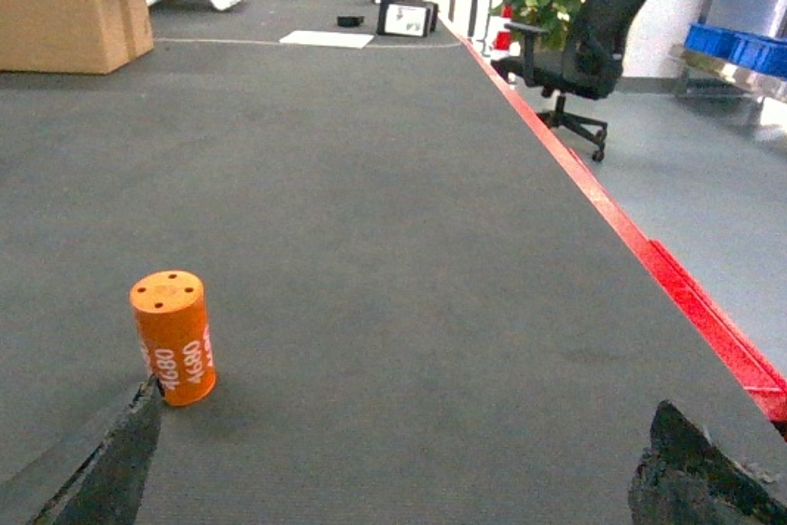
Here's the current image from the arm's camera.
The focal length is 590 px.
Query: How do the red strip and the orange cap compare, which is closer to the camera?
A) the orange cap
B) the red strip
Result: A
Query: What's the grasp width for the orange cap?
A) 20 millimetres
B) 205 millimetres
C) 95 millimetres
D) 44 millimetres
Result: D
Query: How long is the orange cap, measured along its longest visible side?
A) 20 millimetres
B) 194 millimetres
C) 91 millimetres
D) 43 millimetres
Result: C
